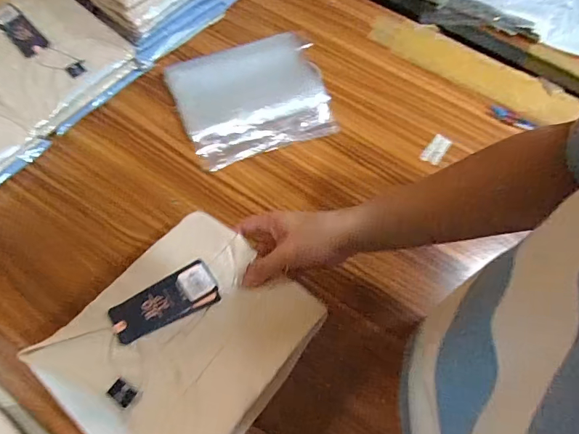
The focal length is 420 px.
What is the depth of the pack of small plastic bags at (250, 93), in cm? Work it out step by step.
Endpoints: (181, 122), (322, 77)
Real span ~ 24.9 cm
Apparent span = sqrt((322 - 181)**2 + (122 - 77)**2) = 148 px
Distance from the camera = focal length * real span / apparent span = 420 * 24.9 / 148 = 70.7 cm
